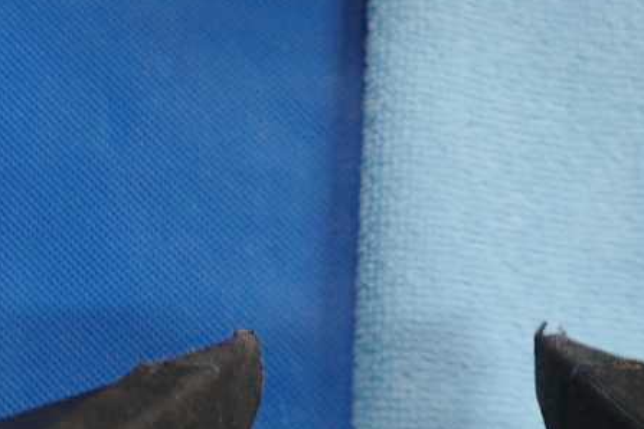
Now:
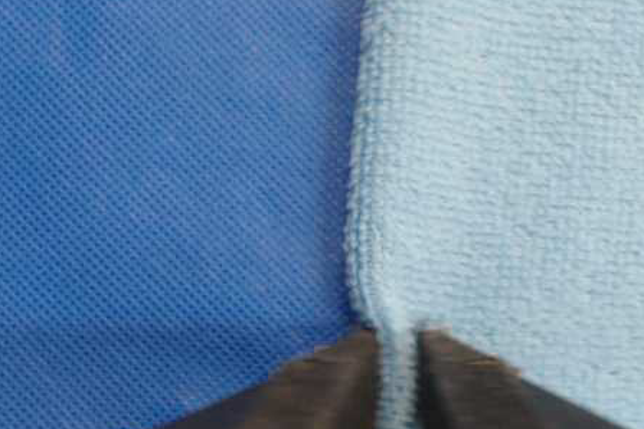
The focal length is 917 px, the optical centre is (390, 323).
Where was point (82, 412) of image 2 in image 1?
hidden
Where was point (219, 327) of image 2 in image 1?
hidden
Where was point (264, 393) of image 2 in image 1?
on the gripper
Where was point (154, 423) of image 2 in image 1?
on the gripper
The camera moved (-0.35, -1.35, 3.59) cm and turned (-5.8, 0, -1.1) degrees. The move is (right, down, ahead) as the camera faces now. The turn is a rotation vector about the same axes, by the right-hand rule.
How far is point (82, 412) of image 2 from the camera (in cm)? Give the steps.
In image 1: hidden, so can't triangulate
Estimated depth ≈ 15.6 cm
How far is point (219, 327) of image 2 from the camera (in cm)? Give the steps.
In image 1: hidden, so can't triangulate
Estimated depth ≈ 15.6 cm
